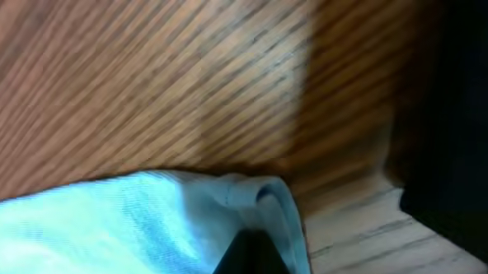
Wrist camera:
The fabric at (123, 235): how far in front of the fingers, along the direction the hand points (mm)? Tell me briefly.
Still 11 millimetres.

How far is the fabric at (123, 235) displaced sideways from the gripper fingers (mm)? Tell me briefly.
52 millimetres left.

Q: in the gripper's own frame, how should the end effector translate to align with the dark cloth at (460, 197) (mm)? Answer in a sentence.
Move the gripper 47 millimetres right and 36 millimetres up.

